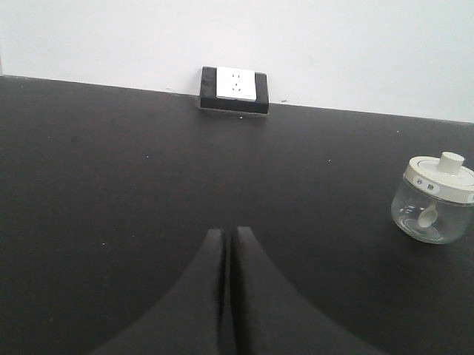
Which way is the lid, left or right of the gripper jaws?
Answer:
right
Approach-axis distance from fingertips to the lid, please. Answer in meters.
Answer:
0.261
